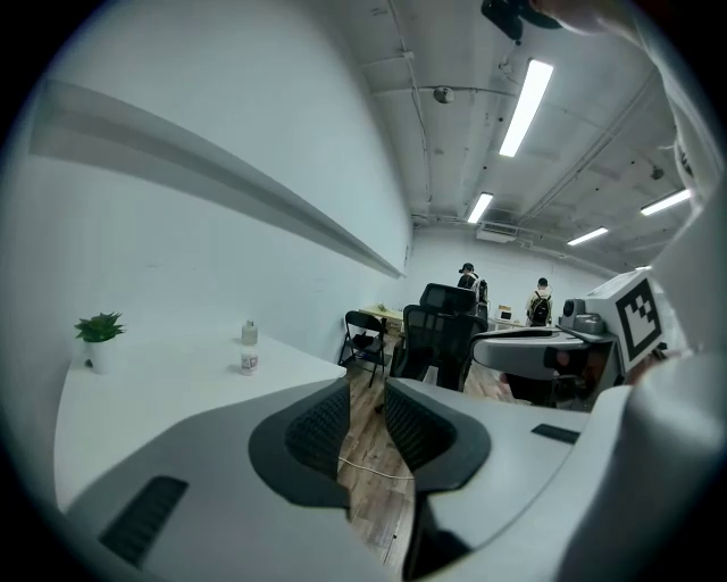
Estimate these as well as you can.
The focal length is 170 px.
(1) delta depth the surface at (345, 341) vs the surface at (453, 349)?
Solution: ~3.3 ft
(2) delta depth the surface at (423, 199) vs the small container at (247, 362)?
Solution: ~9.7 ft
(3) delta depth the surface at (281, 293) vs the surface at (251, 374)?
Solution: ~1.9 ft
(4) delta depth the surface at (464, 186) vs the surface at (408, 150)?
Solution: ~2.4 ft
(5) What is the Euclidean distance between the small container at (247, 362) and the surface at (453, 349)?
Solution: ~3.7 ft
